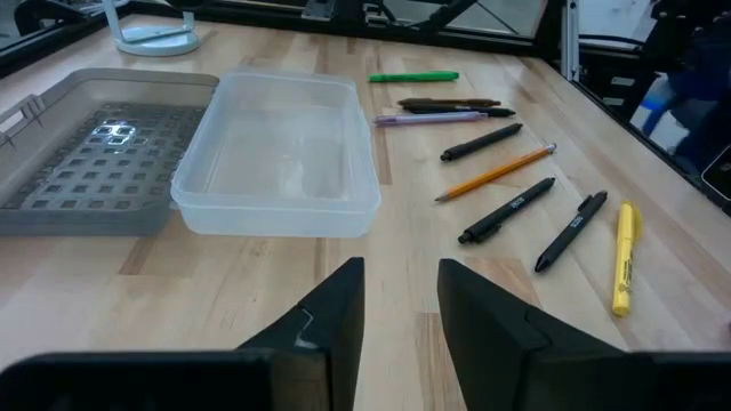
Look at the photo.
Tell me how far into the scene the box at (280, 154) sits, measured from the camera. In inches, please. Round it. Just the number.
14
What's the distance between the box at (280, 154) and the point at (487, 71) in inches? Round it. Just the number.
17
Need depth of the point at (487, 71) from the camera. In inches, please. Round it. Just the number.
24
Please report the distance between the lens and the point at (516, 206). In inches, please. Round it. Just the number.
13
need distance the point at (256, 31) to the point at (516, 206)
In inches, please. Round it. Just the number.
22
